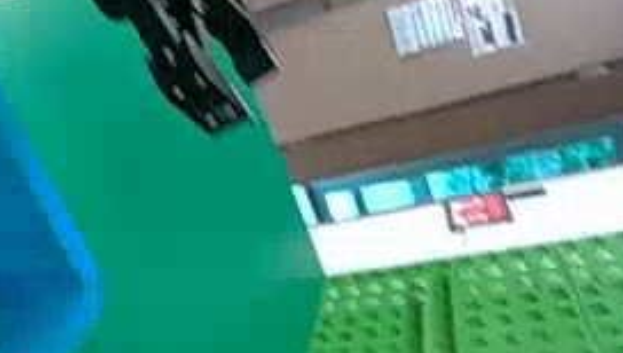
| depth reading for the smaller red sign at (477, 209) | 4.8 ft |
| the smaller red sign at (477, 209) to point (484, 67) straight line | 3.8 ft |
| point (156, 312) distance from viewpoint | 1.9 ft |
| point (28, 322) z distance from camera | 1.1 ft |
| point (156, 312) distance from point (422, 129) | 7.1 ft |
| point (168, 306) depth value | 2.0 ft |
